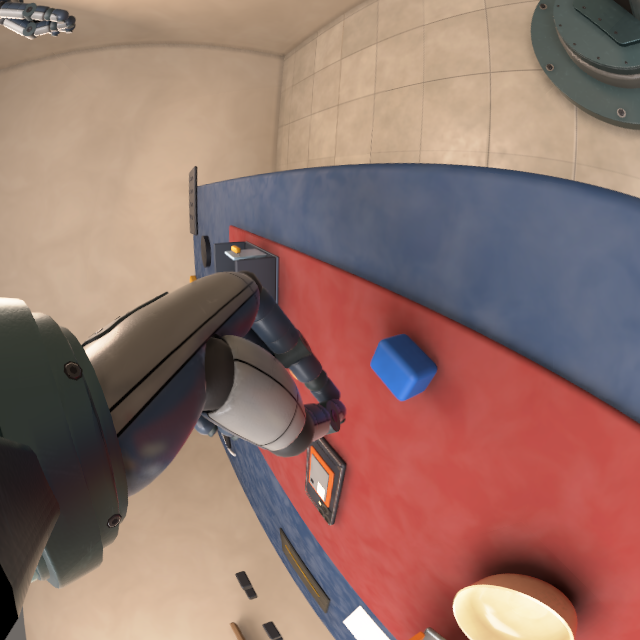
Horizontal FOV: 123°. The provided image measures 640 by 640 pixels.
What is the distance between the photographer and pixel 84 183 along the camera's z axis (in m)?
1.385

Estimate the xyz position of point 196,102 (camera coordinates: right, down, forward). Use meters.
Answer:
(-0.853, -1.502, 1.555)

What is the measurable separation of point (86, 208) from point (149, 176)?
0.490 m

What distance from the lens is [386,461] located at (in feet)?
0.836

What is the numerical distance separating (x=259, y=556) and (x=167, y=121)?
2.876m

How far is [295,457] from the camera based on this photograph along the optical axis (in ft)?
1.536

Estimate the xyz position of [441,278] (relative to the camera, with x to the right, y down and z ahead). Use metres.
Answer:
(0.081, -0.028, 0.186)

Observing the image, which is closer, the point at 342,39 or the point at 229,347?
the point at 229,347

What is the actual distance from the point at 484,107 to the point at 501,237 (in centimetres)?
96.8

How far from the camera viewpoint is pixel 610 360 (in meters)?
0.096

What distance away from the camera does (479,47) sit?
2.010 feet

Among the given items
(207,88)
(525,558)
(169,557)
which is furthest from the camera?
(207,88)

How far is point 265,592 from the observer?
1187 mm

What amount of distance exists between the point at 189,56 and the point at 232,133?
0.715 meters

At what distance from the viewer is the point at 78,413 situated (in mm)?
37

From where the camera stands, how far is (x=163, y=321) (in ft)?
0.231

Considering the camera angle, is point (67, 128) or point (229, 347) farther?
point (67, 128)

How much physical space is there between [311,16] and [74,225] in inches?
78.53

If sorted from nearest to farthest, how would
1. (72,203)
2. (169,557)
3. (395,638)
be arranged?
(395,638) < (169,557) < (72,203)

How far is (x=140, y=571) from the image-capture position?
3.687 ft

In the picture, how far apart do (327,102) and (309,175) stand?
153.4cm

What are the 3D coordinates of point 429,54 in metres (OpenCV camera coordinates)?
(0.430, -1.042, 0.785)

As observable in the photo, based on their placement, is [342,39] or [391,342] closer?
[391,342]
